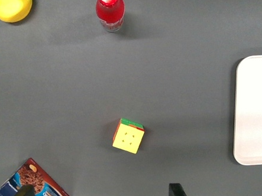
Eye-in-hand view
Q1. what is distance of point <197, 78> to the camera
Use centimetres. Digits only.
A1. 53

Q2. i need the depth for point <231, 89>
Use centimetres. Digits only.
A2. 54

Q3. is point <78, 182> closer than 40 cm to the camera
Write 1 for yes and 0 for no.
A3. 0

